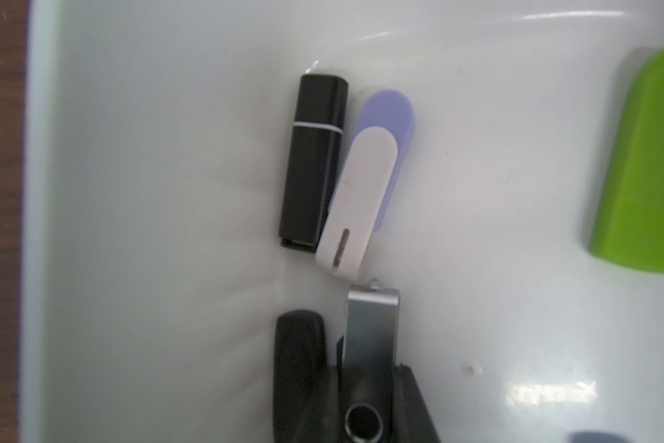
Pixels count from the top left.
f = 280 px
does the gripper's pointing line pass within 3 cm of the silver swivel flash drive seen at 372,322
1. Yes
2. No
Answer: 1
